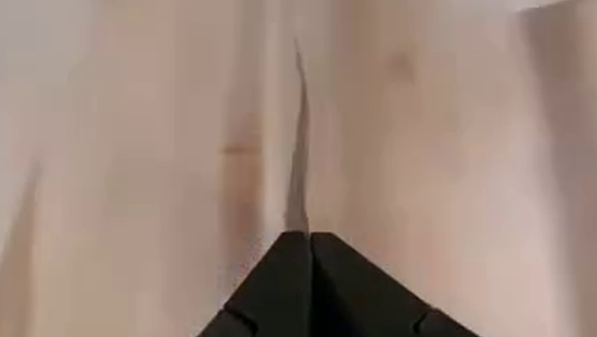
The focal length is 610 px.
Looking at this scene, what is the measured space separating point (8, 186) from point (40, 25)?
0.084 m

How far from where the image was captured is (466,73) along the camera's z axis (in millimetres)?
191

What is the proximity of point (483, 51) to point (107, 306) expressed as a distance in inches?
5.98

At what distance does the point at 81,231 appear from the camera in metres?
0.227

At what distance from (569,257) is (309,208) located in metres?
0.075

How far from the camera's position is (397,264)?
0.178 metres

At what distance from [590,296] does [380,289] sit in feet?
0.327

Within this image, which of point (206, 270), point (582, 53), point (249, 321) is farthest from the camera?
point (206, 270)

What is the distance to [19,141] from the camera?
0.848 ft

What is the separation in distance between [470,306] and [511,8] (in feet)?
0.308

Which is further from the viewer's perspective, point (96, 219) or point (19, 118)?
point (19, 118)

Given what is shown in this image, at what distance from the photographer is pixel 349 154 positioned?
19.6cm

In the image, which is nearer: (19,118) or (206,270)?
(206,270)

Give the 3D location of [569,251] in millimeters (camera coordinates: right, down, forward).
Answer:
(70, 22, 162)

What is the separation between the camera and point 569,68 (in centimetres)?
18.0

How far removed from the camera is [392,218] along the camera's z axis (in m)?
0.183

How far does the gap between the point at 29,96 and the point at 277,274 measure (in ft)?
0.732

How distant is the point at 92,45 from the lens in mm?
263

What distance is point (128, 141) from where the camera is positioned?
9.21 inches

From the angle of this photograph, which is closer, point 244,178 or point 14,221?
point 244,178

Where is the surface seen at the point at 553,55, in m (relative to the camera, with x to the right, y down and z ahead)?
(0.075, -0.034, 0.183)

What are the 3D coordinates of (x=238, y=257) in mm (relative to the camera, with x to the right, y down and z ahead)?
(-20, 29, 198)

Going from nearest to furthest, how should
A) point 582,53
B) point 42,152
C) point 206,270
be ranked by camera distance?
1. point 582,53
2. point 206,270
3. point 42,152
